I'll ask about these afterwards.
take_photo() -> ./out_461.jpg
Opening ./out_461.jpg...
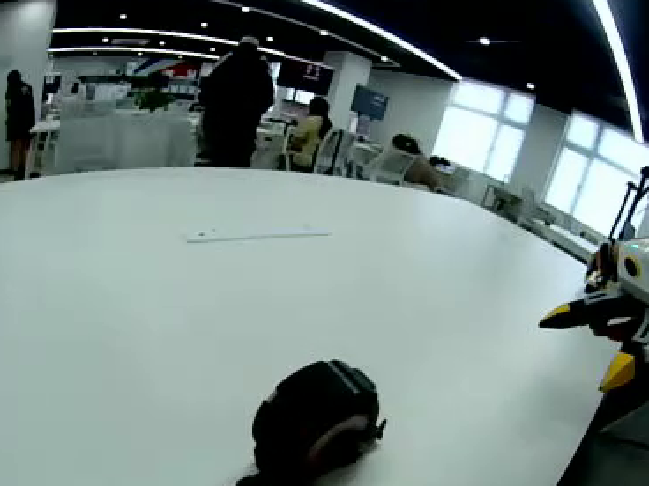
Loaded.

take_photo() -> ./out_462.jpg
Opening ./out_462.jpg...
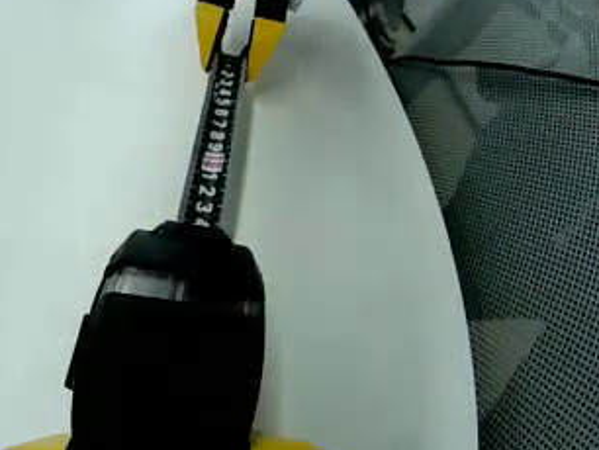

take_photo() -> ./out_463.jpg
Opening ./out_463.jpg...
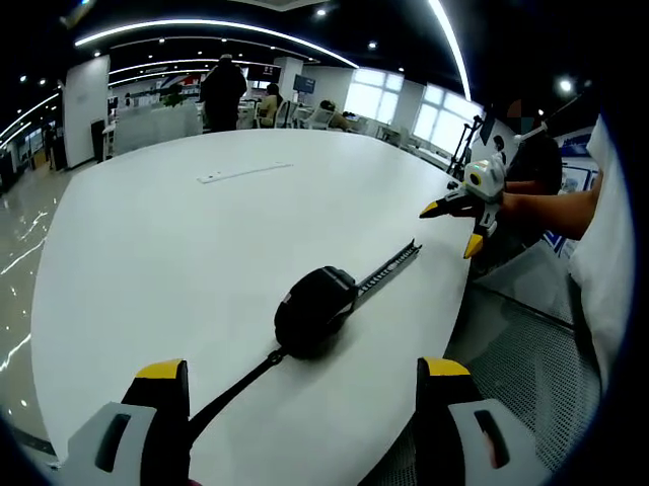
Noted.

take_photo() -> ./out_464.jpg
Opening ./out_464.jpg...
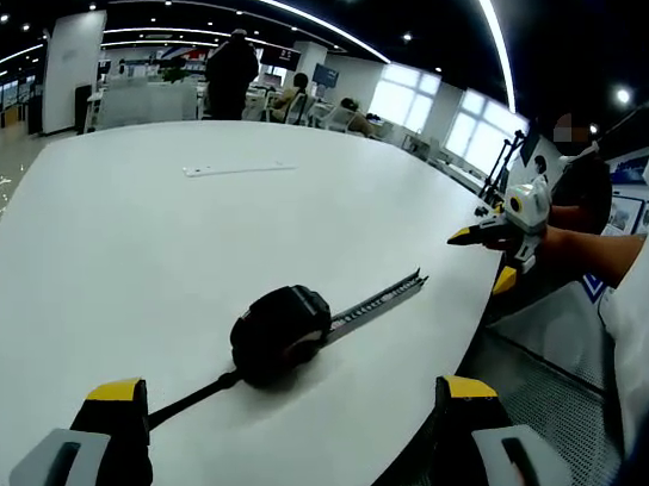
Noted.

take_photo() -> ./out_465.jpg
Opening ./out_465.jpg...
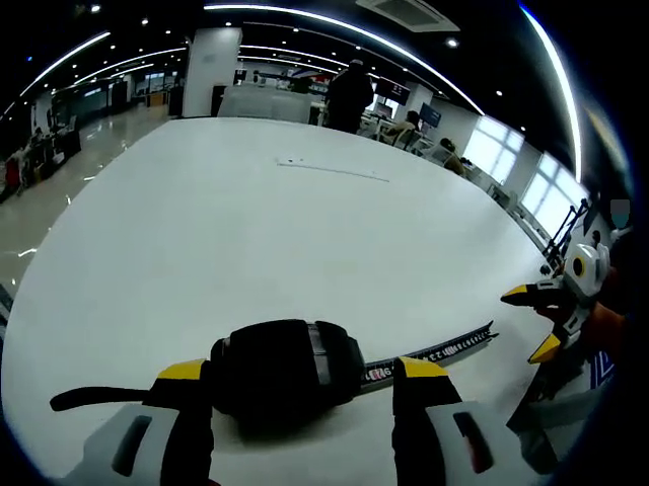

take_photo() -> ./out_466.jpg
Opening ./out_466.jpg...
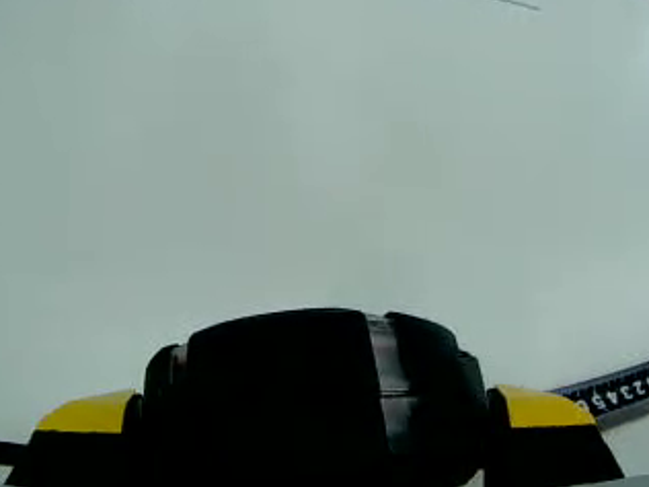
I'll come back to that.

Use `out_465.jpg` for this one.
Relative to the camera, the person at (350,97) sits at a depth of 227.2 centimetres.
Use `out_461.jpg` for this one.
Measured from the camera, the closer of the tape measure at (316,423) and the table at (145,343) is the tape measure.
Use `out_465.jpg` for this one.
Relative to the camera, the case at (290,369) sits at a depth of 7.7 centimetres.
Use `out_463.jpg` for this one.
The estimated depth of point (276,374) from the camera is 19.1 centimetres.
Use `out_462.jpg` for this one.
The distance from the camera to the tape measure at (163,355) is 8.3 centimetres.
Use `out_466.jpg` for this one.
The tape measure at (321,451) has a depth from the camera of 7.4 centimetres.
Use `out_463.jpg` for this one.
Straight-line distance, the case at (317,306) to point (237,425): 13.7 centimetres.
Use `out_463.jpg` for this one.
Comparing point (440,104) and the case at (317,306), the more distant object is point (440,104).
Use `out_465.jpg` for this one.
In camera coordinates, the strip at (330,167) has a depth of 48.6 centimetres.
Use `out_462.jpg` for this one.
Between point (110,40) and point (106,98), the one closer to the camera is point (106,98).
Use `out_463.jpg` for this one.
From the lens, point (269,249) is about 32.5 centimetres away.
